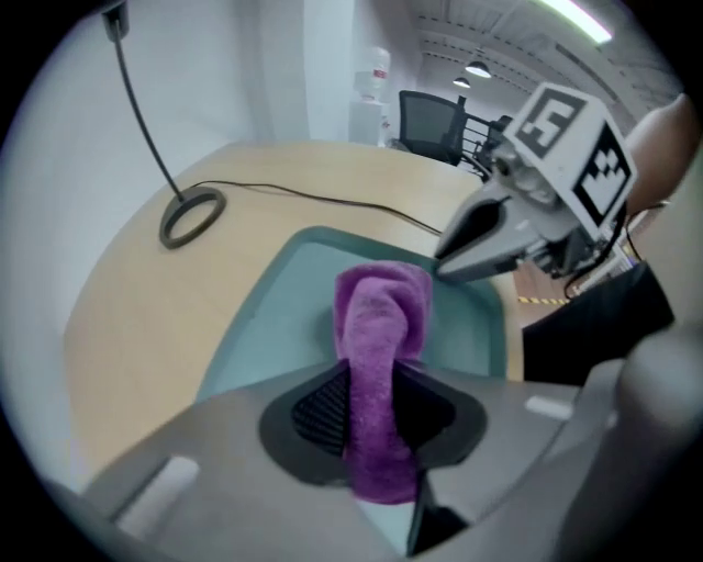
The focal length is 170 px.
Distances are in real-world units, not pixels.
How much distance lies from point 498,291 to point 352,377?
19.4 centimetres

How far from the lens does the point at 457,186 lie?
0.999ft

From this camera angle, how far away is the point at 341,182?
0.270 meters

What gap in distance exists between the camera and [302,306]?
0.481 ft

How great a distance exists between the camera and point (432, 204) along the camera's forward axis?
252 mm

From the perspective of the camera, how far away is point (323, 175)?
28.5 cm

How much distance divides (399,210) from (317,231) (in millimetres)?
131

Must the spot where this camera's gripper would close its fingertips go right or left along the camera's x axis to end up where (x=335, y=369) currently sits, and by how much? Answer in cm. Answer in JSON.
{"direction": "left", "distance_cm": 2.0}

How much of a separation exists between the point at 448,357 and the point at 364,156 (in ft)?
1.426

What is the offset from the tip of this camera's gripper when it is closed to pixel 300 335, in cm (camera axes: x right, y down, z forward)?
(-5.5, -0.5, 2.3)

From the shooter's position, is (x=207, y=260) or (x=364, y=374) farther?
(x=207, y=260)

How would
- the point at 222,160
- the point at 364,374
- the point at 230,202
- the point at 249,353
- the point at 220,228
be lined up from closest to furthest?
the point at 364,374 < the point at 249,353 < the point at 220,228 < the point at 230,202 < the point at 222,160

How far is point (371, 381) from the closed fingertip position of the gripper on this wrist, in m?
0.019

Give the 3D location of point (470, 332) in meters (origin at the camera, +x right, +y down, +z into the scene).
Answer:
(0.111, 0.052, 0.137)

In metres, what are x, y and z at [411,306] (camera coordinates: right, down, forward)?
(0.041, 0.021, 0.118)

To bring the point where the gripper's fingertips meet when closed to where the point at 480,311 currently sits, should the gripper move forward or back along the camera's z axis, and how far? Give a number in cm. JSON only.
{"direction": "forward", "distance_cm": 3.8}

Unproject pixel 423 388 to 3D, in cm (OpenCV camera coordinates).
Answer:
(3.5, 5.7, 7.3)

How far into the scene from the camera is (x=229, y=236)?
193 mm

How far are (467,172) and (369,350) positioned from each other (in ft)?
1.719

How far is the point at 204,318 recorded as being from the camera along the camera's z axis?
0.438 feet

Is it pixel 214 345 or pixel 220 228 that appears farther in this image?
pixel 220 228

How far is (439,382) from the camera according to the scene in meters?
0.068

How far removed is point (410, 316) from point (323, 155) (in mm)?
418

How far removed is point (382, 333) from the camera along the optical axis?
0.106 meters

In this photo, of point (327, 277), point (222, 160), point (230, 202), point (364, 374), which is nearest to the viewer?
point (364, 374)

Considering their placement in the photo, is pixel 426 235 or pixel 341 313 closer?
pixel 341 313

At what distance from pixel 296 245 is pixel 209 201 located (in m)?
0.247
